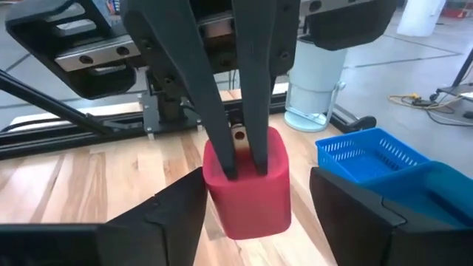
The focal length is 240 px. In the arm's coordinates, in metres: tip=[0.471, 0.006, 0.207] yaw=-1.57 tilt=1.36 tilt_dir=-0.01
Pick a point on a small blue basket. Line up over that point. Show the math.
Small blue basket: at (362, 155)
Spot straight below the gripper: (260, 174)
Gap right in the picture ≈ 0.246 m
Gap up in the picture ≈ 0.293 m
Picture right, in the arm's axes = (cos(yaw), sin(yaw)) = (cos(-1.57), sin(-1.57)) = (0.001, -1.000)
Picture up, in the arm's axes = (-sin(yaw), cos(yaw)) = (1.000, 0.001)
Move = gap right × picture right + gap up × picture up = 0.246 × (0.001, -1.000) + 0.293 × (1.000, 0.001) = (0.293, -0.246) m
Goal = tip + move = (0.471, 0.006) + (0.293, -0.246) = (0.764, -0.240) m
Distance to move = √(0.293² + (-0.246)²) = 0.383 m
Lined up already (within 0.02 m)? 0.383 ≥ 0.02, so no
